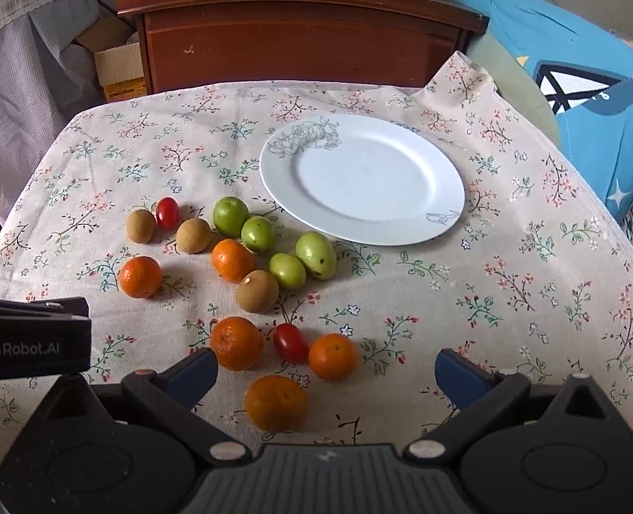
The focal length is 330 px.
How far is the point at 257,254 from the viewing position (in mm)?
261

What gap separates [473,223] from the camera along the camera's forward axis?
0.996ft

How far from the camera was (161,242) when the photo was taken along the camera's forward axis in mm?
265

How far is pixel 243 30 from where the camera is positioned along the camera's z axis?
1.195 ft

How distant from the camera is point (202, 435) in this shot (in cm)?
6.0

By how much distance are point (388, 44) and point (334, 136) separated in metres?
0.179

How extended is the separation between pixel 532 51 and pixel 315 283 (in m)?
0.354

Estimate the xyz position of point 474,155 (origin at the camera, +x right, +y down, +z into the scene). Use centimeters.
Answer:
(19.7, -12.9, 37.8)

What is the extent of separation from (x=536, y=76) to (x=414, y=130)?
0.559 ft

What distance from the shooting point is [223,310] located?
232 mm

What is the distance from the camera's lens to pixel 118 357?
0.650ft

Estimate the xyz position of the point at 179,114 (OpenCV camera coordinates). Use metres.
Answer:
(-0.176, -0.184, 0.382)

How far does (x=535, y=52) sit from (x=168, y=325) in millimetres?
448

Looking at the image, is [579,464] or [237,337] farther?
[237,337]

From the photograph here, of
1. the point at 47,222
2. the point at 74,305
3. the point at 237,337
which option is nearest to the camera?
the point at 74,305

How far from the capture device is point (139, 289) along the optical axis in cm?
21.5

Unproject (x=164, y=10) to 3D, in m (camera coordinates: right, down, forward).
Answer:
(-0.196, -0.318, 0.317)

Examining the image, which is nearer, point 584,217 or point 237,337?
point 237,337

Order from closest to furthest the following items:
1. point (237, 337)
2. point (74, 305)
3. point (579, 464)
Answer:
point (579, 464), point (74, 305), point (237, 337)

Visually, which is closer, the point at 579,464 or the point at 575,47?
the point at 579,464

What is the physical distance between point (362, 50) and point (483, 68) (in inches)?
6.60

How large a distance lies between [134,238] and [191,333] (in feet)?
0.331

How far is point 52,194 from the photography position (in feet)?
0.942
